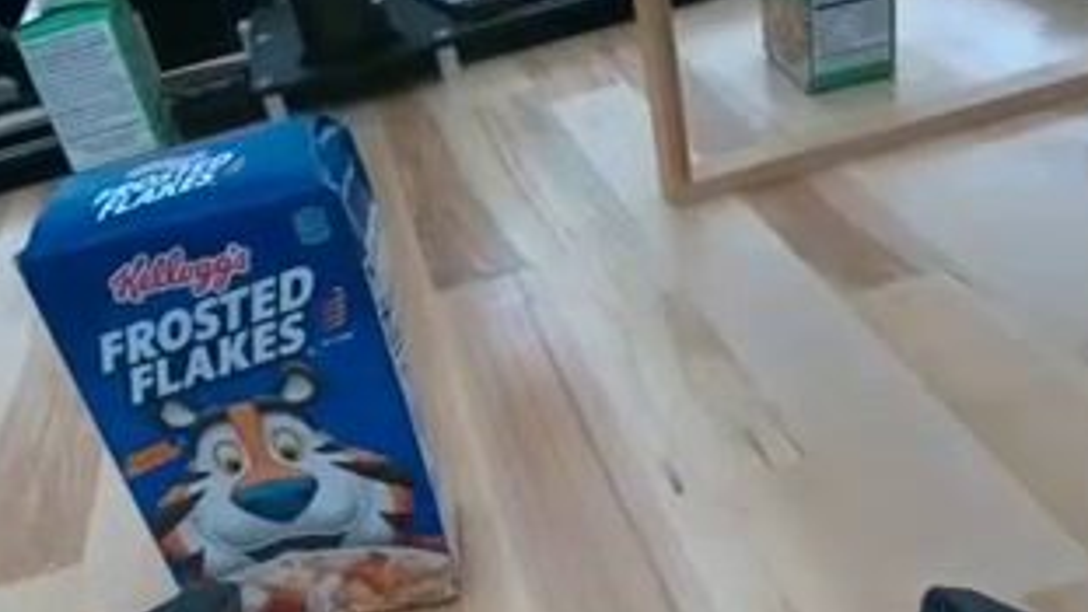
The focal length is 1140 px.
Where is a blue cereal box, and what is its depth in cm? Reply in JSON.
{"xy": [201, 264], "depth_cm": 25.1}
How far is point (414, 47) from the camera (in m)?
0.680
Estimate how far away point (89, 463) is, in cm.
40.8
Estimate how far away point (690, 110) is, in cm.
55.8
